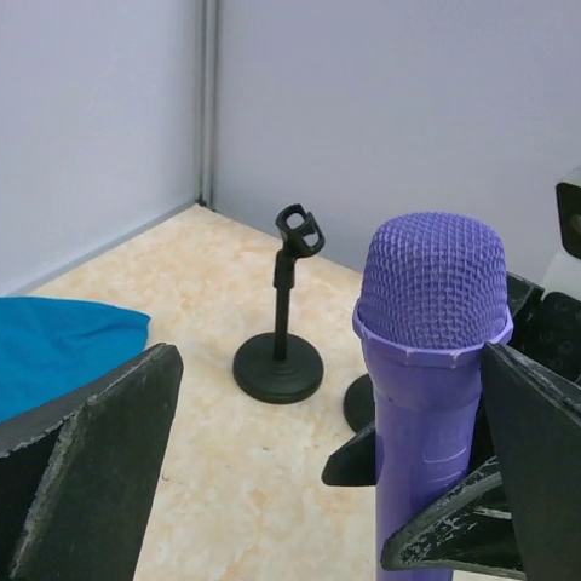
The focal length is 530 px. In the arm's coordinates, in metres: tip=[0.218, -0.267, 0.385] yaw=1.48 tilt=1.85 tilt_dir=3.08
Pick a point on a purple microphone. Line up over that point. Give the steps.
Purple microphone: at (432, 309)
Going straight down, the gripper lands: below the picture
Offset right in the picture ≈ 0.027 m
Offset up in the picture ≈ 0.005 m
Picture right, in the arm's axes = (cos(yaw), sin(yaw)) = (cos(1.48), sin(1.48)) = (0.091, 0.996)
Picture up, in the arm's axes = (-sin(yaw), cos(yaw)) = (-0.996, 0.091)
Move = offset right × picture right + offset up × picture up = 0.027 × (0.091, 0.996) + 0.005 × (-0.996, 0.091) = (-0.003, 0.027) m
New position = tip + move = (0.218, -0.267) + (-0.003, 0.027) = (0.215, -0.240) m
Distance to move = √((-0.003)² + 0.027²) = 0.027 m
Lined up before moving (within 0.02 m)? 0.027 ≥ 0.02, so no
